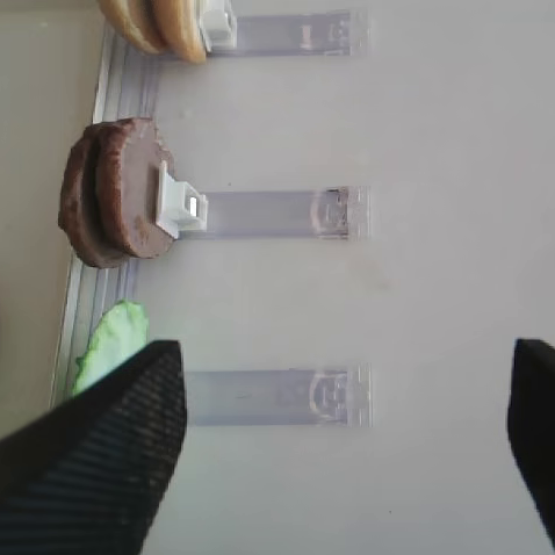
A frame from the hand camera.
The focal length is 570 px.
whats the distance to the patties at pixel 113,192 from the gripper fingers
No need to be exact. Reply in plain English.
Approximately 0.24 meters.
